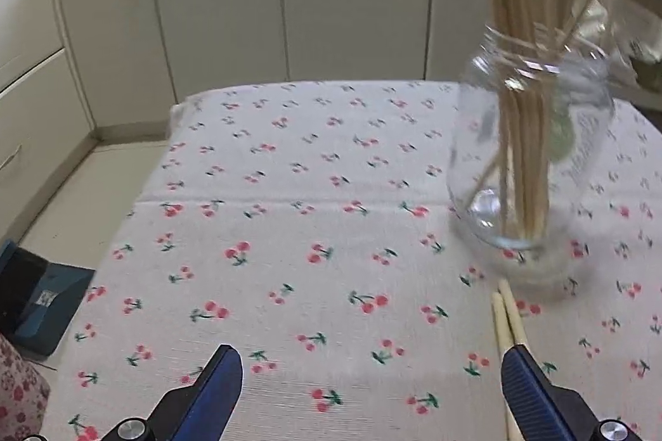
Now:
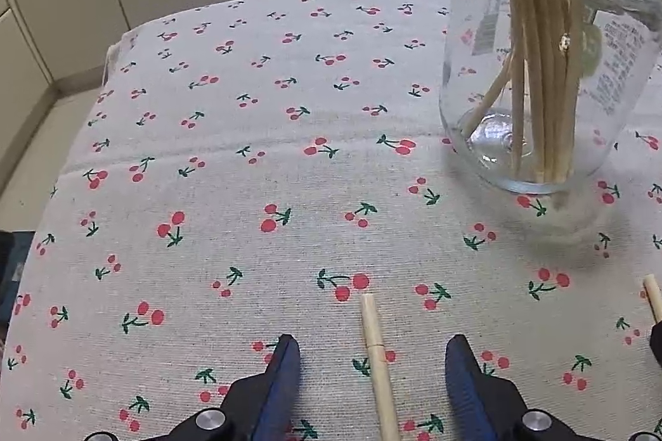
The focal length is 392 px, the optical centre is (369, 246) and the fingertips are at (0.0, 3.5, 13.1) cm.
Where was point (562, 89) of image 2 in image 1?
[537, 169]
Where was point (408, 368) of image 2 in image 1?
[413, 361]
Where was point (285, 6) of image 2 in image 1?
[330, 94]
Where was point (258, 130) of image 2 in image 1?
[308, 190]
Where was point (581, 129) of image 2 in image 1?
[558, 201]
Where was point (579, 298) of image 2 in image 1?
[548, 323]
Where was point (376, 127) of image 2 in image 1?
[399, 196]
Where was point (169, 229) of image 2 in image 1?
[235, 253]
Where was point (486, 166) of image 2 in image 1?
[482, 228]
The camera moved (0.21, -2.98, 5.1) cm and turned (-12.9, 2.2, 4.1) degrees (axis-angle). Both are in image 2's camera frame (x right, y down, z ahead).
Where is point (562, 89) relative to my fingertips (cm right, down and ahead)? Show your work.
Match in image 1: (537, 169)
Lens distortion: too large to triangulate
Depth by eye: about 13.0 cm
Right of the camera: about 7.5 cm
Down from the camera: about -6.1 cm
Offset = (right, down, depth) - fingertips = (7.5, -6.1, 13.0) - (0.0, 3.5, 13.1) = (7.5, -9.6, -0.1) cm
Between the fingers? no
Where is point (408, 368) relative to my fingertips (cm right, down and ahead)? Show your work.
Match in image 1: (413, 361)
Lens distortion: small
Without the rotation = (413, 361) rotated by (12.9, -2.2, -4.1) degrees = (401, 267)
Shift in y = 267 - 368 = -101 px
Pixels from centre = 267 - 246 = 21 px
Depth = (focal length * move down - pixels from centre * move ahead) / shift = (392 * (-2.98) - 21 * 5.1) / (-101) = (-1168.16 - 107.1) / (-101) = -1275.26 / (-101) = 12.6 cm
Right of the camera: about 1.3 cm
Down from the camera: about 4.1 cm
Offset = (right, down, depth) - fingertips = (1.3, 4.1, 12.6) - (0.0, 3.5, 13.1) = (1.3, 0.6, -0.5) cm
Between the fingers? yes
